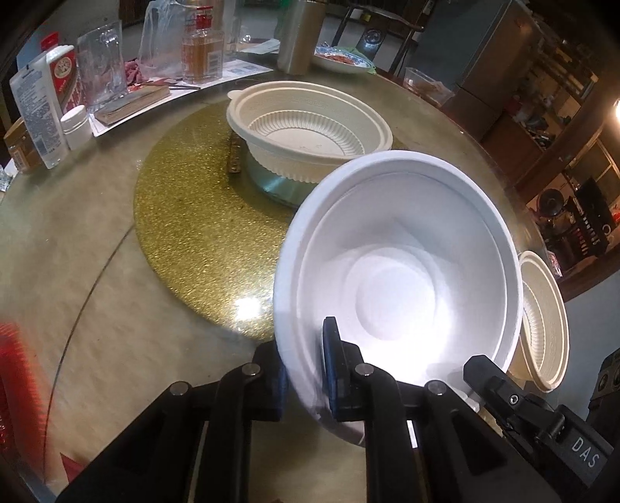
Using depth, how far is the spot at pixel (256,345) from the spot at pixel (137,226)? 13.0 cm
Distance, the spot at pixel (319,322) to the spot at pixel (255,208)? 10.4 cm
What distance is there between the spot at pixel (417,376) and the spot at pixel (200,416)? 12.0 cm
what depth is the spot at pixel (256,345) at 15.6 cm
